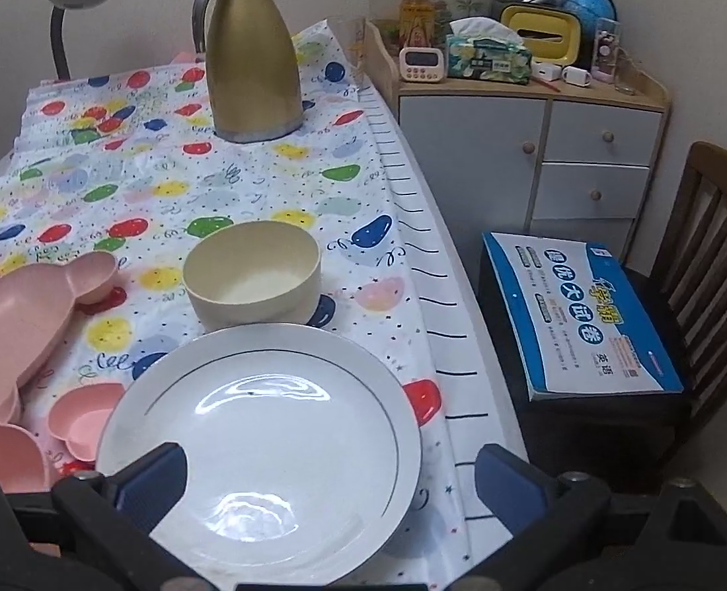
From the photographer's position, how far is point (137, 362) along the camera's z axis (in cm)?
37.9

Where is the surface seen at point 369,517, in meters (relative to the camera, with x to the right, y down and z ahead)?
(0.005, 0.132, 0.274)

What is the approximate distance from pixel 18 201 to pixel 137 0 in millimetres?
594

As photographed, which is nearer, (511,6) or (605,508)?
(605,508)

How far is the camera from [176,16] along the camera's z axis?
36.90 inches

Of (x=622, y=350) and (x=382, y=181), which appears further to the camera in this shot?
(x=622, y=350)

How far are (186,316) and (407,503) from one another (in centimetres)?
26.0

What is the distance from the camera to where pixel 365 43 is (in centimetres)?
89.6

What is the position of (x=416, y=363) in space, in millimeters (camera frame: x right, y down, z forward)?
(40, 51, 367)

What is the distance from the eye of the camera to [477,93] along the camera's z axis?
82.6 cm

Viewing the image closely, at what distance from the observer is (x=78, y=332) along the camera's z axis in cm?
39.9

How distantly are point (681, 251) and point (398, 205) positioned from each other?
0.724 metres

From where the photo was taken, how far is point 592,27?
35.30 inches

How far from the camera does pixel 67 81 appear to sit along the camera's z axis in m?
0.822

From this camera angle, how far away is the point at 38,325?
1.337 ft

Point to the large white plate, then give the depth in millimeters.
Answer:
(265, 446), 318 millimeters

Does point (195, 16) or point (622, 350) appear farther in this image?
point (622, 350)

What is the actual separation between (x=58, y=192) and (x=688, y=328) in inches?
44.78
